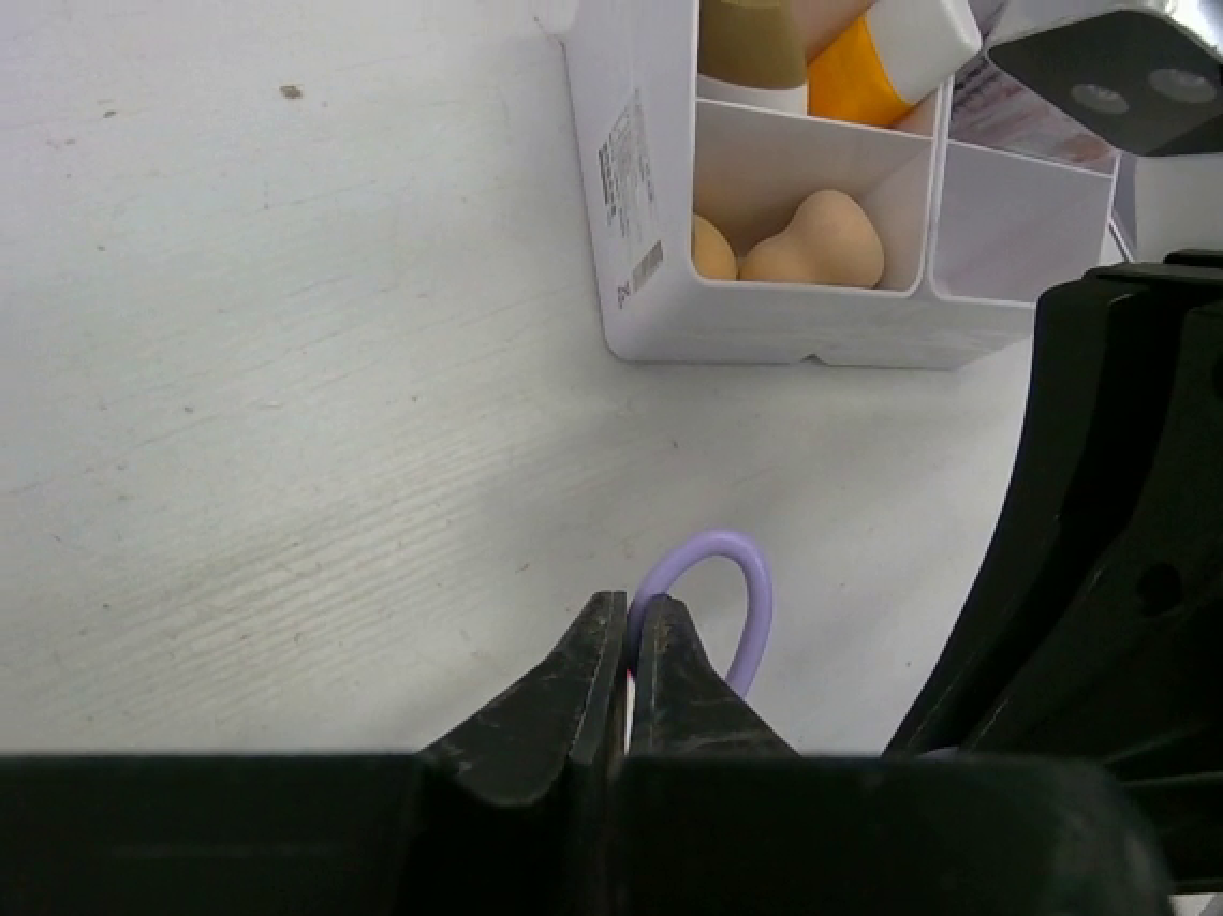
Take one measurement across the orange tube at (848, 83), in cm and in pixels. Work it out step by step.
Real size ≈ 3.1 cm
Endpoints: (828, 45), (869, 123)
Apparent size = √((869 − 828)² + (123 − 45)²) = 88 px
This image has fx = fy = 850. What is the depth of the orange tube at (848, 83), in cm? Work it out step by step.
Depth = focal length × real size / apparent size = 850 × 3.1 / 88 = 29.9 cm
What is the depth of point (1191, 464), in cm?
12.4
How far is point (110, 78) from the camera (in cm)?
26.2
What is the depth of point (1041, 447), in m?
0.153
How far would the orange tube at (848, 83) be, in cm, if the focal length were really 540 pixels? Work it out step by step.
Depth = focal length × real size / apparent size = 540 × 3.1 / 88 = 19.0 cm
